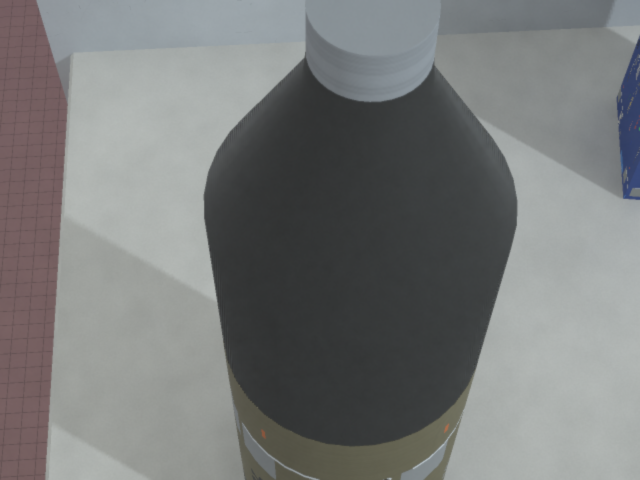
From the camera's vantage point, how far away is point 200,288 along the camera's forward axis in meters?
0.57

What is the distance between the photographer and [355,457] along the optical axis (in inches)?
14.54

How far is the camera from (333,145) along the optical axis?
0.878ft

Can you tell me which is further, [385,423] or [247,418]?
[247,418]

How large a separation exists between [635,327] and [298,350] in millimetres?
296

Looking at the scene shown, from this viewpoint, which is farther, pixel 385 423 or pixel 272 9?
pixel 272 9

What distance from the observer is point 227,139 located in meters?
0.32

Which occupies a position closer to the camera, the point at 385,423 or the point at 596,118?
the point at 385,423

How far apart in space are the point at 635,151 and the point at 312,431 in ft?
0.96

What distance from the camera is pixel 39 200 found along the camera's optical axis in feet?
5.41

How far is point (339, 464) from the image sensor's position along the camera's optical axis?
376 millimetres

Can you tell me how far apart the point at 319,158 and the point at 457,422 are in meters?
0.16

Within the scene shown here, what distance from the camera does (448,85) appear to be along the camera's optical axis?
0.28 m

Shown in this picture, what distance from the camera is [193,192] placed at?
59.6cm

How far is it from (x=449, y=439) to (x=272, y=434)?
6.9 centimetres

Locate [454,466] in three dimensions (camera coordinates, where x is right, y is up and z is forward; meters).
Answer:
(0.062, -0.104, 0.519)

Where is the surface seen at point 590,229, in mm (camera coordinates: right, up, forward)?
(140, 5, 585)
